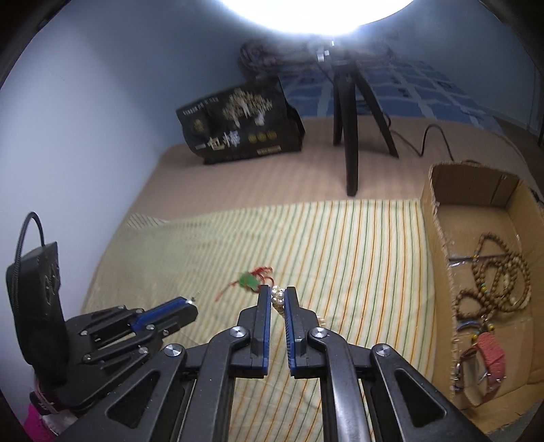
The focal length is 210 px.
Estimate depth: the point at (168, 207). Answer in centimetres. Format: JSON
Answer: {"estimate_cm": 39.7}
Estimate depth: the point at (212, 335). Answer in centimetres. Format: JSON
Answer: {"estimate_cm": 21.3}
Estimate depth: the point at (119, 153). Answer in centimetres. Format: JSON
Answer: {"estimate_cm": 42.6}
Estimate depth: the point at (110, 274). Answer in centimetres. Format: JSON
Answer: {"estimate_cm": 34.5}
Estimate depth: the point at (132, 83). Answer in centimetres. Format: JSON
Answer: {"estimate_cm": 38.5}
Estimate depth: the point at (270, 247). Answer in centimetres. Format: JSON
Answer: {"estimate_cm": 25.8}
